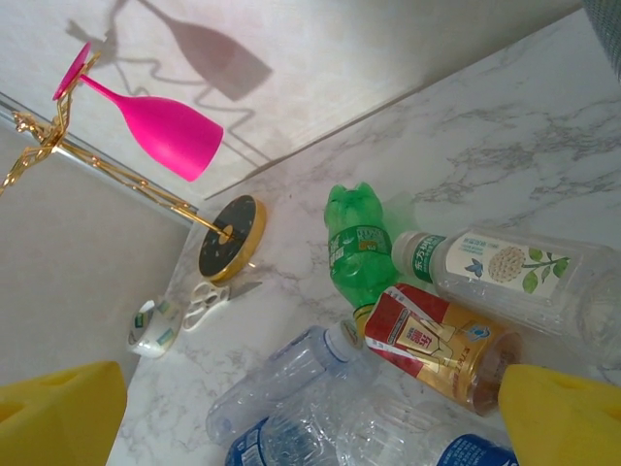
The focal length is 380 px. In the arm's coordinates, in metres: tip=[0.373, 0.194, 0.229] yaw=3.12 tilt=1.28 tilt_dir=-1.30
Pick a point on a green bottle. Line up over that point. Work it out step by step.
Green bottle: at (363, 271)
Going straight down, the gripper lands: below the image
Error right in the image ≈ -0.089 m
Error up in the image ≈ 0.164 m
Image right, in the arm's axes = (cos(yaw), sin(yaw)) = (cos(3.12), sin(3.12)) = (-1.000, 0.022)
Image up, in the arm's axes = (-sin(yaw), cos(yaw)) = (-0.022, -1.000)
Move = error right × image right + error up × image up = -0.089 × (-1.000, 0.022) + 0.164 × (-0.022, -1.000) = (0.085, -0.166) m
Target = tip + move = (0.373, 0.194) + (0.085, -0.166) = (0.458, 0.028) m
Distance to move = √(0.085² + (-0.166)²) = 0.186 m
Lined up before moving (within 0.02 m)? 0.186 ≥ 0.02, so no
